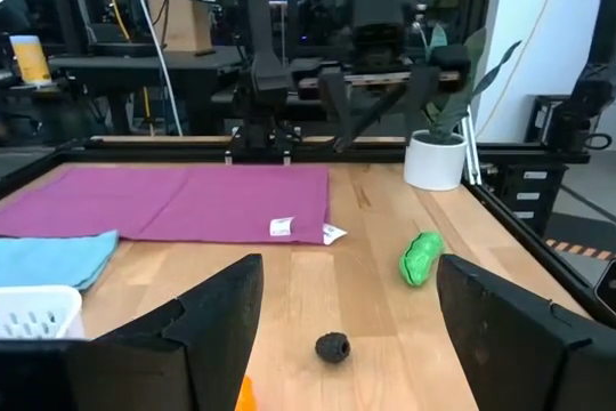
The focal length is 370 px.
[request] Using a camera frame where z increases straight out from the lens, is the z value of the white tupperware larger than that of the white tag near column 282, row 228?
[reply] no
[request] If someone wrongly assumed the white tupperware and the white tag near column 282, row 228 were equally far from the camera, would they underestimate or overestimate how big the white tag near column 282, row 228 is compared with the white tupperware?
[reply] underestimate
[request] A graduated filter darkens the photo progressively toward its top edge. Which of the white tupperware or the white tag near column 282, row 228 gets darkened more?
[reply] the white tag
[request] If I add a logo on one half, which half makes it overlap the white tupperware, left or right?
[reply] left
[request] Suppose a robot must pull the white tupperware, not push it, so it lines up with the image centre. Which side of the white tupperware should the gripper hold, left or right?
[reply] right
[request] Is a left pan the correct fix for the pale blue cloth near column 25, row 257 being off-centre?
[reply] yes
